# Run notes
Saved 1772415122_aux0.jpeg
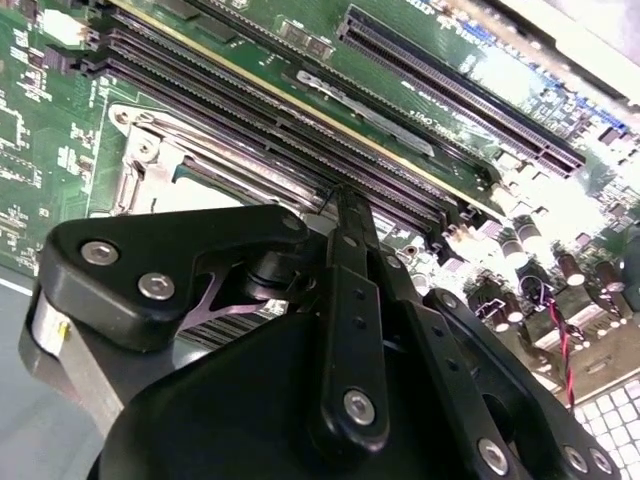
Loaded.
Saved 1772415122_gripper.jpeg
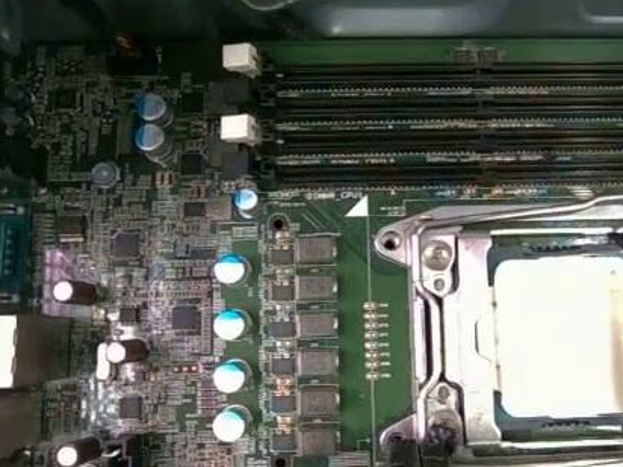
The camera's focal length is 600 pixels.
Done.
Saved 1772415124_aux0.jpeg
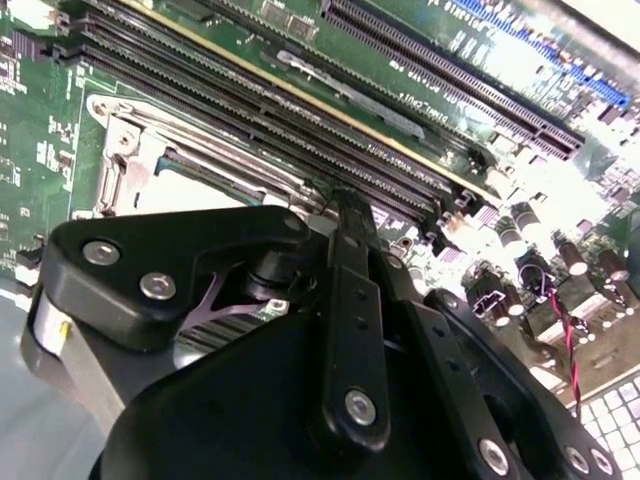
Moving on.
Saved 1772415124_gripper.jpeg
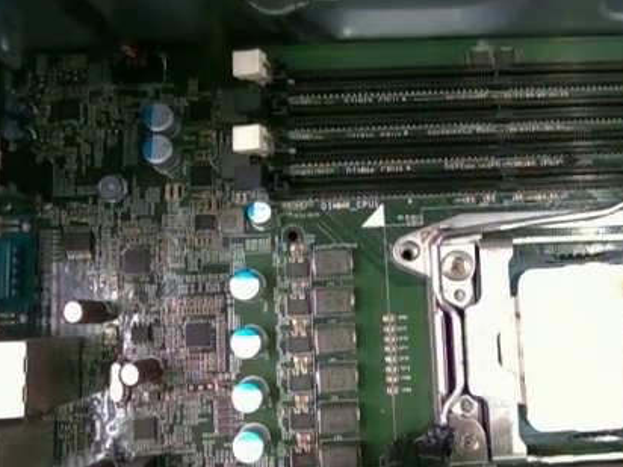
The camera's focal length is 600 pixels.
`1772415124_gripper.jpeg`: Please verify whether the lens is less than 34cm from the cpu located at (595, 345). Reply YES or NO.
YES
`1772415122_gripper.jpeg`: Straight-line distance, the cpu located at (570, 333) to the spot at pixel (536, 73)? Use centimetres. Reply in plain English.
As the crow flies, the cpu located at (570, 333) to the spot at pixel (536, 73) is 7.9cm.
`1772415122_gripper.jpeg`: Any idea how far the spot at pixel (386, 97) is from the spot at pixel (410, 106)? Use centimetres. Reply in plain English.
The real-world distance between the spot at pixel (386, 97) and the spot at pixel (410, 106) is approximately 0.8cm.
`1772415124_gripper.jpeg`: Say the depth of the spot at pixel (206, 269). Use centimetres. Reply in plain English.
The spot at pixel (206, 269) appears at a camera distance of 17.1cm.
